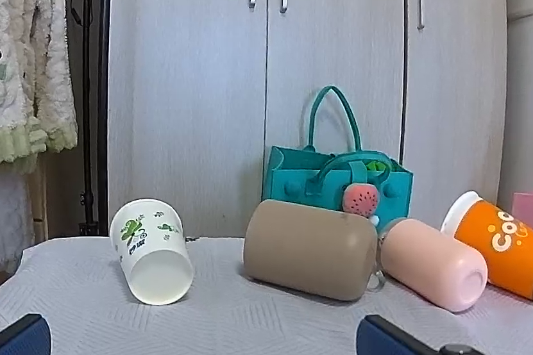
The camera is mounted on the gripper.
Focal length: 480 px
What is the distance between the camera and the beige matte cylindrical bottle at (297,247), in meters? 0.393 meters
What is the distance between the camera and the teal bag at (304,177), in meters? 0.869 meters
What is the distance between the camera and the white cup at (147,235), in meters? 0.382 meters
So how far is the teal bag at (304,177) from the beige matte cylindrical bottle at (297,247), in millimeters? 497 millimeters
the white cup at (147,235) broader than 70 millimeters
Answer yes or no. no
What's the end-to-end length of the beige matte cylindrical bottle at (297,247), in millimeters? 114 millimeters
